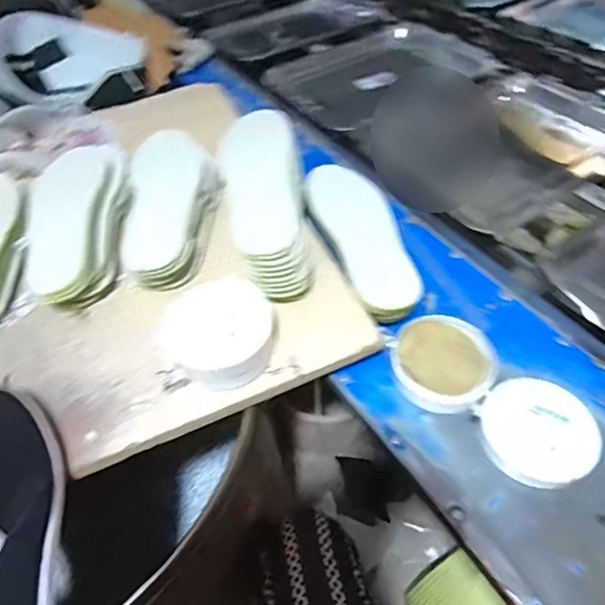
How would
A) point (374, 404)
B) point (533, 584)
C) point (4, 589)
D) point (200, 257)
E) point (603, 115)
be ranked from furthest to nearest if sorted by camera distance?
point (603, 115) → point (200, 257) → point (374, 404) → point (533, 584) → point (4, 589)

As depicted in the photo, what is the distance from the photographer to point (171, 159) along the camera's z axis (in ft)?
2.005

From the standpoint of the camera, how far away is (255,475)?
0.576 metres

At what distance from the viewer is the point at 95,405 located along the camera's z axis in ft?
1.533

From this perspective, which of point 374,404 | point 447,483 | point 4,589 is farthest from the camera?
point 374,404

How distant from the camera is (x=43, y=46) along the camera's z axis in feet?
2.596

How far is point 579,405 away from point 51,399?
1.717ft

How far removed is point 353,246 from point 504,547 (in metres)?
0.455

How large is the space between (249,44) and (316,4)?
0.798 feet

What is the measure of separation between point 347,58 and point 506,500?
0.822 meters

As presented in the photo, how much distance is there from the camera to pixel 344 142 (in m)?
0.865

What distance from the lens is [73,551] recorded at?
0.756 metres

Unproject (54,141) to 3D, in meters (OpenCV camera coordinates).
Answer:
(-0.378, -0.245, 0.719)

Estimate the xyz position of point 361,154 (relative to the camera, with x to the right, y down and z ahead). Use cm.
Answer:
(11.1, -27.8, 88.5)

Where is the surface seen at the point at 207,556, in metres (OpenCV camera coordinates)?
(-0.108, 0.288, 0.536)

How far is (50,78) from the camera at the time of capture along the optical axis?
2.810 feet

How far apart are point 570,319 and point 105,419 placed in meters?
0.524

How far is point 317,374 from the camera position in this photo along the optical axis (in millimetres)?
479

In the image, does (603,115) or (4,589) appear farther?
(603,115)

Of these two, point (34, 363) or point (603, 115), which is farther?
point (603, 115)

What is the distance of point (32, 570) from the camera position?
0.355 m

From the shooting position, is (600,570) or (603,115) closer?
(600,570)

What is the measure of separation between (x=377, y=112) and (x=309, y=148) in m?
0.216
